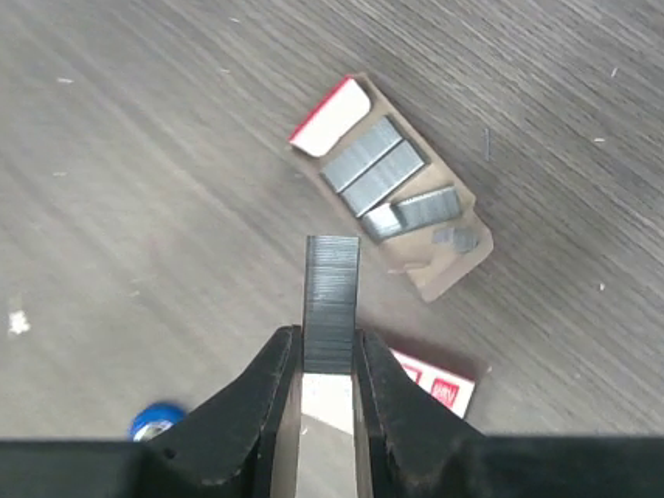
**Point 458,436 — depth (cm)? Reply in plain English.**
It's roughly 8.0 cm from the lens.

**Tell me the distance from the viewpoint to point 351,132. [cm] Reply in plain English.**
Somewhere near 25.1 cm.

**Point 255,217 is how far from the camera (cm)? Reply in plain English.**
About 27.3 cm.

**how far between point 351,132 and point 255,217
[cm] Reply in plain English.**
Roughly 5.8 cm in a straight line.

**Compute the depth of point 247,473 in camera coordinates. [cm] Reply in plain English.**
About 6.2 cm.

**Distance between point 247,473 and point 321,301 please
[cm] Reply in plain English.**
approx 8.5 cm

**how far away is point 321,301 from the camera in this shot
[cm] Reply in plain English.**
I'd say 14.6 cm.

